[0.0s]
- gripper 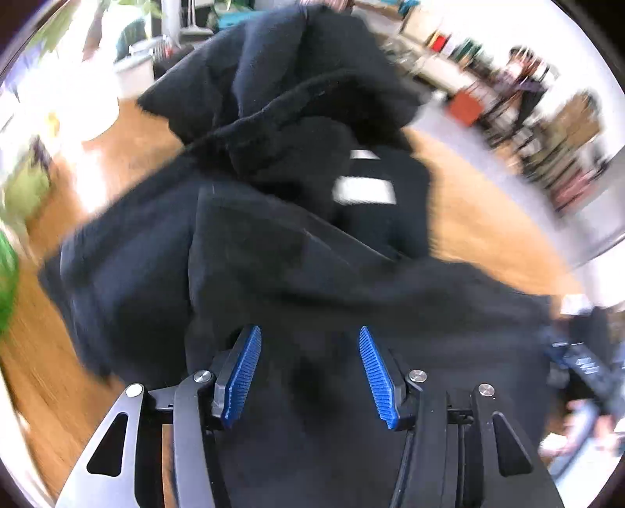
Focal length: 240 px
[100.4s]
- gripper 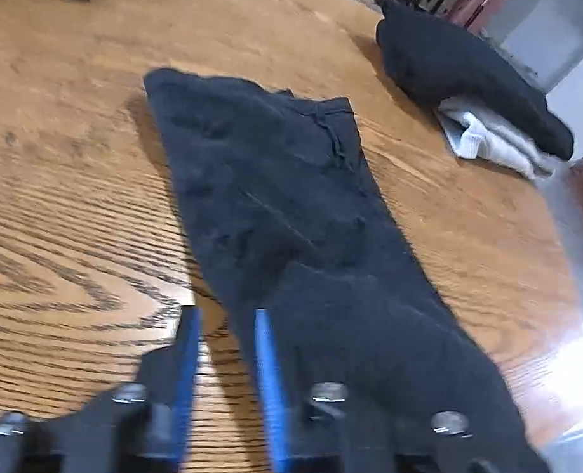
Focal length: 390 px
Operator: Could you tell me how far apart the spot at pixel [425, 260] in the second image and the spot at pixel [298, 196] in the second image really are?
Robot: About 13.9 centimetres, straight-line.
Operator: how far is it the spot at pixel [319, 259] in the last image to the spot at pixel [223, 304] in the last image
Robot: My estimate is 6.0 centimetres.
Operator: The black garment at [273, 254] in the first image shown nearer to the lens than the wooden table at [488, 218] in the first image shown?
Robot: Yes.
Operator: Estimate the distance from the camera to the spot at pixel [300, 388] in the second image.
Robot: 8.5 centimetres.
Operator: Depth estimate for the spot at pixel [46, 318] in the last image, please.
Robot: Approximately 14.9 centimetres.
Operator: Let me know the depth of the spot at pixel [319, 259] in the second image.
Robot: I'd say 21.8 centimetres.
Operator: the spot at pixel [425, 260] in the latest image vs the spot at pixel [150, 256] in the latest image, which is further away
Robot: Looks like the spot at pixel [425, 260] in the latest image.
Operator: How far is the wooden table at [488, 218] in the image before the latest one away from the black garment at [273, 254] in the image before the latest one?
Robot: They're about 30.5 centimetres apart.
